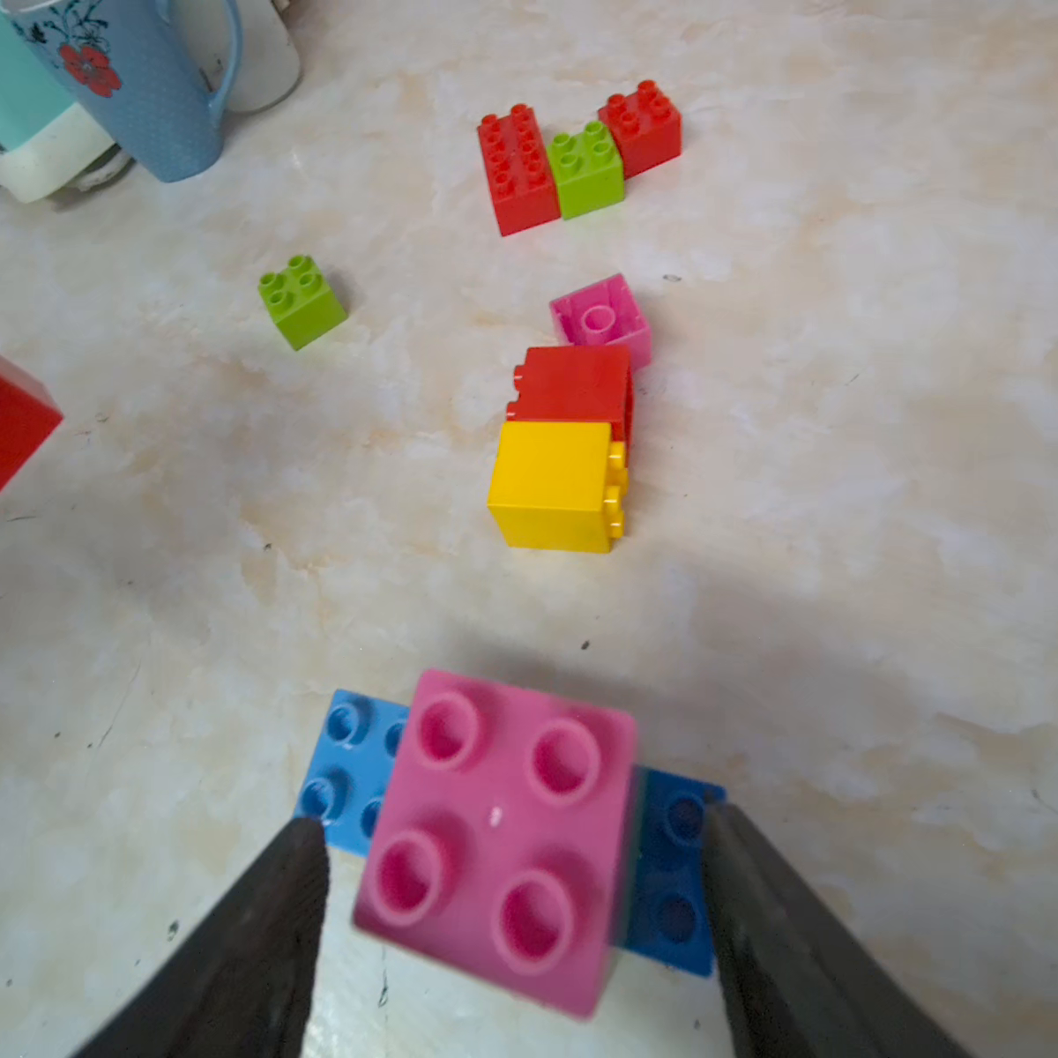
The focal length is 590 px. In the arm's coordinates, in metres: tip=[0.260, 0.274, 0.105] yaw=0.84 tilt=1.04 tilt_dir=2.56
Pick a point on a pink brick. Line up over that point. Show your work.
Pink brick: pixel (497, 843)
Going straight down, the gripper lands at: (517, 847)
Offset right in the picture: about 0.002 m
Offset up in the picture: about -0.001 m
Picture right, in the arm's axes = (cos(yaw), sin(yaw)) = (cos(0.84), sin(0.84)) = (0.667, 0.745)
Picture up, in the arm's axes = (-sin(yaw), cos(yaw)) = (-0.745, 0.667)
Move = offset right * picture right + offset up * picture up = 0.002 * (0.667, 0.745) + (-0.001) * (-0.745, 0.667) = (0.002, 0.001) m
Target = tip + move = (0.260, 0.274) + (0.002, 0.001) = (0.262, 0.275) m
Length of the move = sqrt(0.002^2 + 0.001^2) = 0.002 m
Lined up before moving (within 0.02 m)? 0.002 < 0.02, so yes
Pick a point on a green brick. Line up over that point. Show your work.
Green brick: pixel (303, 306)
Going straight down, the gripper lands at: (517, 847)
Offset right in the picture: about -0.122 m
Offset up in the picture: about 0.221 m
Picture right, in the arm's axes = (cos(yaw), sin(yaw)) = (cos(0.84), sin(0.84)) = (0.667, 0.745)
Picture up, in the arm's axes = (-sin(yaw), cos(yaw)) = (-0.745, 0.667)
Move = offset right * picture right + offset up * picture up = -0.122 * (0.667, 0.745) + 0.221 * (-0.745, 0.667) = (-0.246, 0.057) m
Target = tip + move = (0.260, 0.274) + (-0.246, 0.057) = (0.014, 0.331) m
Length of the move = sqrt((-0.246)^2 + 0.057^2) = 0.253 m
Lined up before moving (within 0.02 m)? 0.253 >= 0.02, so no
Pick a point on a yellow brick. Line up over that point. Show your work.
Yellow brick: pixel (556, 487)
Going straight down, the gripper lands at: (517, 847)
Offset right in the picture: about -0.001 m
Offset up in the picture: about 0.103 m
Picture right, in the arm's axes = (cos(yaw), sin(yaw)) = (cos(0.84), sin(0.84)) = (0.667, 0.745)
Picture up, in the arm's axes = (-sin(yaw), cos(yaw)) = (-0.745, 0.667)
Move = offset right * picture right + offset up * picture up = -0.001 * (0.667, 0.745) + 0.103 * (-0.745, 0.667) = (-0.077, 0.068) m
Target = tip + move = (0.260, 0.274) + (-0.077, 0.068) = (0.183, 0.342) m
Length of the move = sqrt((-0.077)^2 + 0.068^2) = 0.103 m
Lined up before moving (within 0.02 m)? 0.103 >= 0.02, so no
